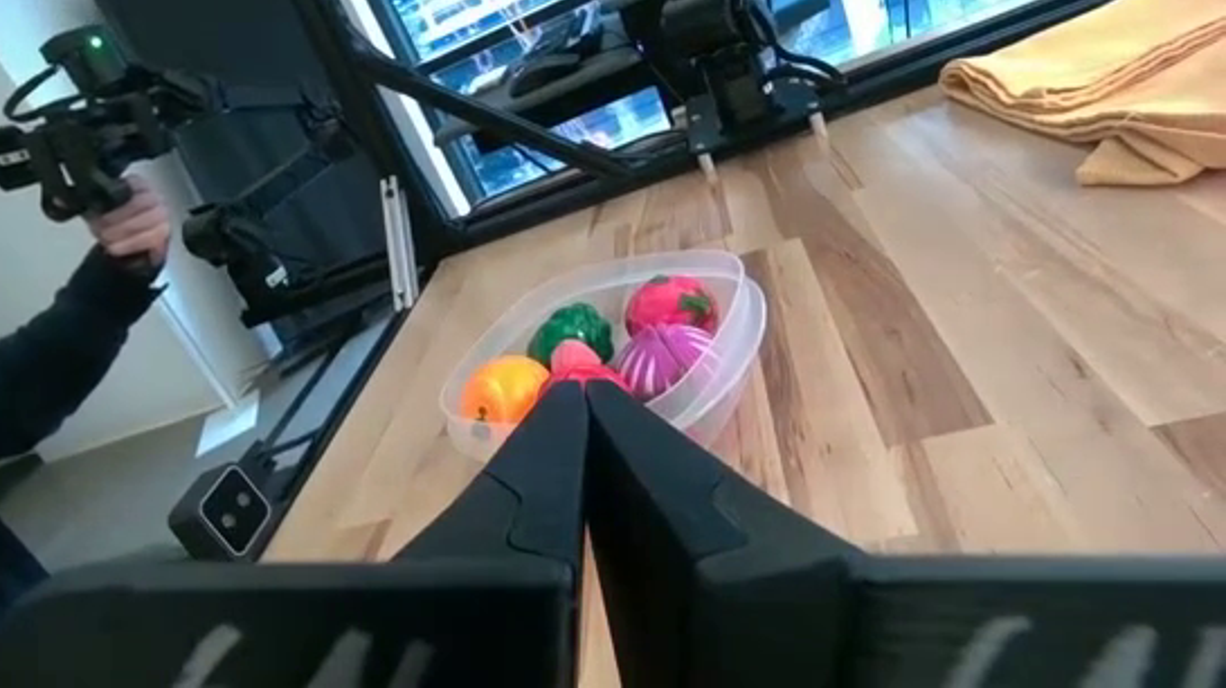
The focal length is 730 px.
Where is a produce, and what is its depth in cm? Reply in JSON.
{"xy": [502, 385], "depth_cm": 38.8}
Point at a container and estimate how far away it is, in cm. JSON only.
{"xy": [698, 403], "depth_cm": 33.4}
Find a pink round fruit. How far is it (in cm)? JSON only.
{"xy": [664, 349], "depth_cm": 37.2}
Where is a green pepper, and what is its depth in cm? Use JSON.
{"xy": [579, 324], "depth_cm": 42.1}
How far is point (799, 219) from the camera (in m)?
0.526
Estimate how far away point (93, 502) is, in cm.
304.7
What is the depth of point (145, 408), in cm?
350.2
